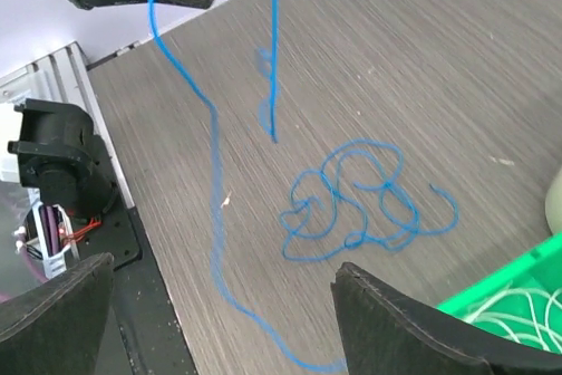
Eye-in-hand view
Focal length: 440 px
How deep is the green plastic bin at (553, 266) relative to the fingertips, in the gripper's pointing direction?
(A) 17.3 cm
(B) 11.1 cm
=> B
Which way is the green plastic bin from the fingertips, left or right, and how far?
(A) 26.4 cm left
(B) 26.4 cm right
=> B
